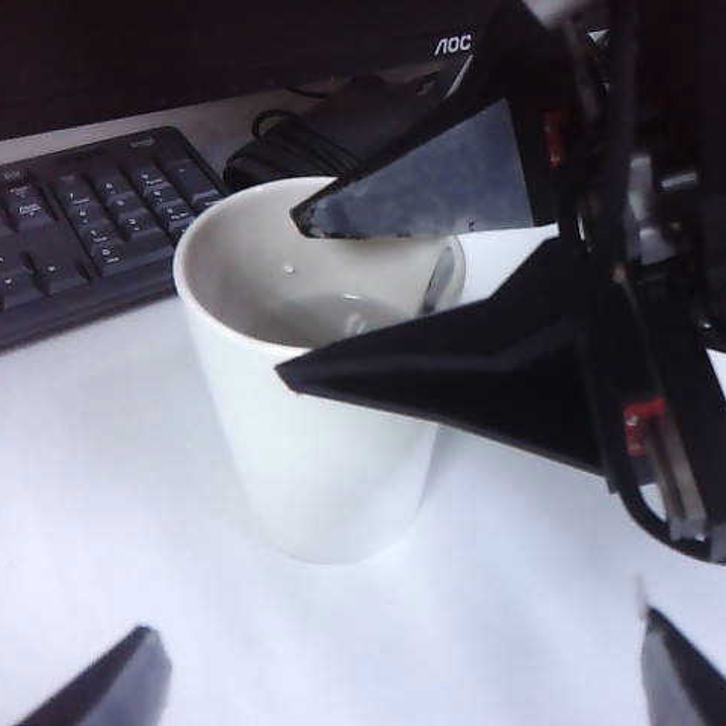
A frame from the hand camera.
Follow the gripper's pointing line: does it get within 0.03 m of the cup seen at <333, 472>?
no
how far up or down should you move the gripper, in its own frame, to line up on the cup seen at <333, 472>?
down by 0.053 m
